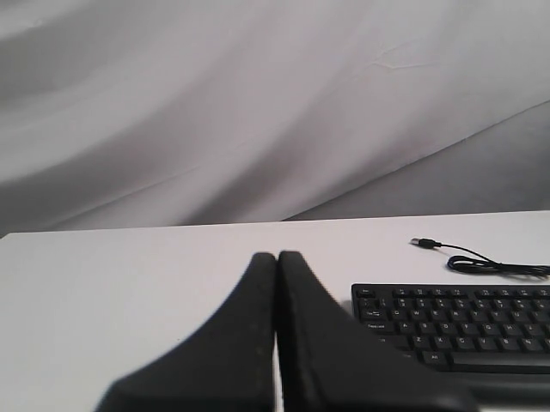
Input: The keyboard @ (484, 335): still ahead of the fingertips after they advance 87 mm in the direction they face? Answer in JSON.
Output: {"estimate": true}
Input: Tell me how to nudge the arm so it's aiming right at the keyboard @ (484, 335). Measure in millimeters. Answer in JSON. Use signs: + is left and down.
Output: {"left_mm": -148, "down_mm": 133}
